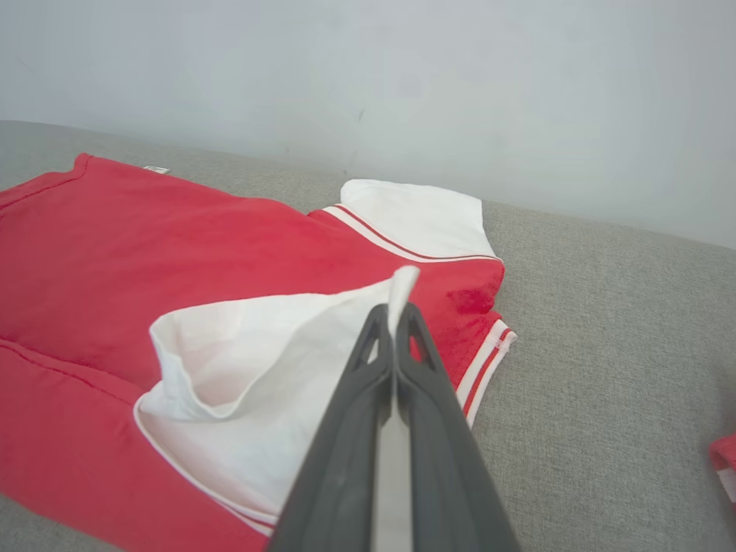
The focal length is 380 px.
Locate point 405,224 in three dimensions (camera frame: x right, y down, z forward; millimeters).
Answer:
(32, -44, 325)

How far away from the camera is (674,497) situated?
0.173 metres

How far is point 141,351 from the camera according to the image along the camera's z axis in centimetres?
23.8

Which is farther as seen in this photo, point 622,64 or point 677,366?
point 622,64

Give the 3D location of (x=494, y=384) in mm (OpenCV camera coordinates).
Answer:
(77, 66, 220)

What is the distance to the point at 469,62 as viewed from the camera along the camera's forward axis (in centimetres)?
42.5

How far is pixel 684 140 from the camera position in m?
0.394

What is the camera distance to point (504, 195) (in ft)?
1.679

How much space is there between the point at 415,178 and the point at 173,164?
295 mm

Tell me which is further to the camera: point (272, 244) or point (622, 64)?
point (622, 64)

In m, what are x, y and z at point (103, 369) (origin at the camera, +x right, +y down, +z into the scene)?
(-0.155, 0.055, 0.232)

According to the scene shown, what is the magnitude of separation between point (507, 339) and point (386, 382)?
180 mm

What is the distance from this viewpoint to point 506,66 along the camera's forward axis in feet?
1.360

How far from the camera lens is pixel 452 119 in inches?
18.59

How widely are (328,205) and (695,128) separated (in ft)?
1.336

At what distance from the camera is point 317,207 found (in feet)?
1.168

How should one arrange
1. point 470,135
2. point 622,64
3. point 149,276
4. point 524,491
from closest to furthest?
point 524,491, point 149,276, point 622,64, point 470,135

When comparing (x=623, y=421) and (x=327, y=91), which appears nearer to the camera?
(x=623, y=421)

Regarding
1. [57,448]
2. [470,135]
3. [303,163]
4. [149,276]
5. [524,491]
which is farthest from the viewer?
[303,163]

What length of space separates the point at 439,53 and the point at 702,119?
0.295m

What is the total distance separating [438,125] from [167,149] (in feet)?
1.039

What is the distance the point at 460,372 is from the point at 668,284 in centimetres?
20.9

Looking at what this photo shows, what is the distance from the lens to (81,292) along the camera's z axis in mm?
274
